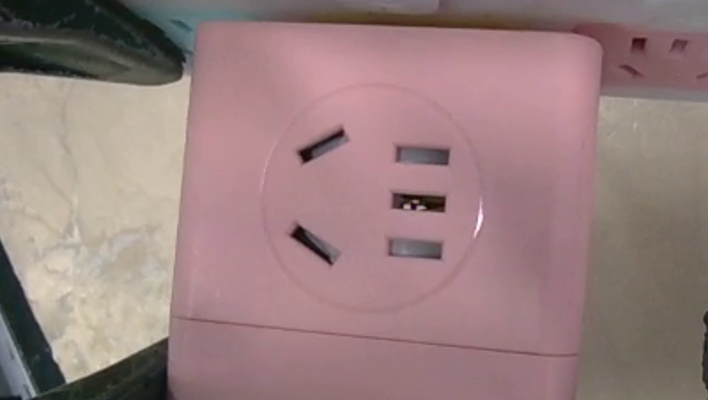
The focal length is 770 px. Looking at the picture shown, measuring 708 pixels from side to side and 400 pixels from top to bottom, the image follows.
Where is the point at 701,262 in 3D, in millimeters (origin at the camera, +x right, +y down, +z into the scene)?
(104, 19, 217)

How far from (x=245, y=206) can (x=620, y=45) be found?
0.06m

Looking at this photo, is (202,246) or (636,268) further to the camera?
(636,268)

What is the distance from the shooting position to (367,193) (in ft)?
0.34

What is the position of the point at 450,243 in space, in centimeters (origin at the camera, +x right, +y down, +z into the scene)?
(1.3, 0.6, 10.2)

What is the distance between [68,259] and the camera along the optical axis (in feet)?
1.11

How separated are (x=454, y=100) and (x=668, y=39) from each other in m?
0.03

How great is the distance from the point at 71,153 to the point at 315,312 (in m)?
0.27

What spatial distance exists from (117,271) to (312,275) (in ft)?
0.77

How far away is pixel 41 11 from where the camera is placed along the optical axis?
0.353ft

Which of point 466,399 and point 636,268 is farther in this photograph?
point 636,268

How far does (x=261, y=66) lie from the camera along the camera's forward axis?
0.11 meters

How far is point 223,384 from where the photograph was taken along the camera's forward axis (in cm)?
10.9

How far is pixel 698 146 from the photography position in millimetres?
221

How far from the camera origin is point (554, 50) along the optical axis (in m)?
0.10

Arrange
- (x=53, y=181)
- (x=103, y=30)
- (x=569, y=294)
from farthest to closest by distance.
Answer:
(x=53, y=181) → (x=103, y=30) → (x=569, y=294)

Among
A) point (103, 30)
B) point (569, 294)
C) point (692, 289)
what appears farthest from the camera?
point (692, 289)

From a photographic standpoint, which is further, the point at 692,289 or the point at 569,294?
the point at 692,289

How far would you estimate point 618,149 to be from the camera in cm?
23.3

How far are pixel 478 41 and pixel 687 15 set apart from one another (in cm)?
2.7

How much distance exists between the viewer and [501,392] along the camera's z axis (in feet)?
0.33

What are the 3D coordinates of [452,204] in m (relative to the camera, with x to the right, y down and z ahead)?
(0.013, 0.001, 0.102)
